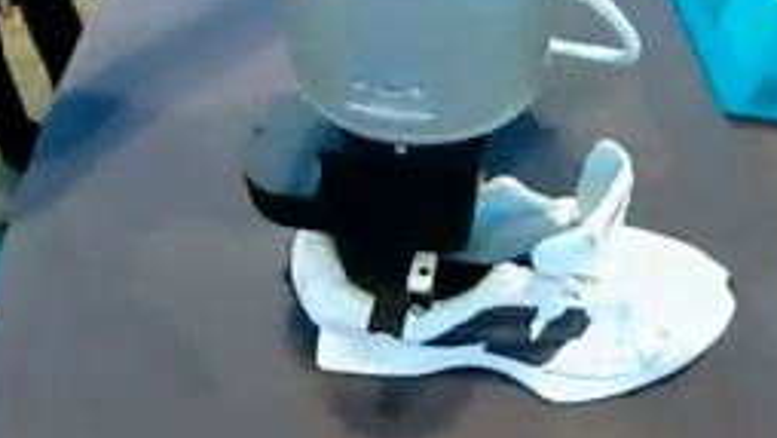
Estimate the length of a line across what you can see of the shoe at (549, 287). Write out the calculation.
Physical size ≈ 25.8 cm
Opposite edges: (317, 357), (689, 246)
Apparent size = √((689 - 317)² + (357 - 246)²) = 388 px
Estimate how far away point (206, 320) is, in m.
0.429
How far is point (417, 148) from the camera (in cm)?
23.6
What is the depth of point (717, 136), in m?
0.545
